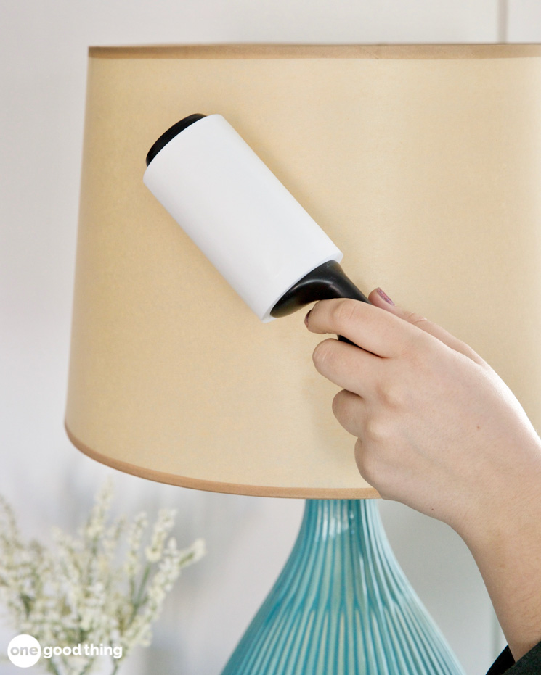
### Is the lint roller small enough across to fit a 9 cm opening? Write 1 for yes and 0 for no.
1

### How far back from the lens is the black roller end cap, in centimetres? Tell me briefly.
Somewhere near 53.0 cm.

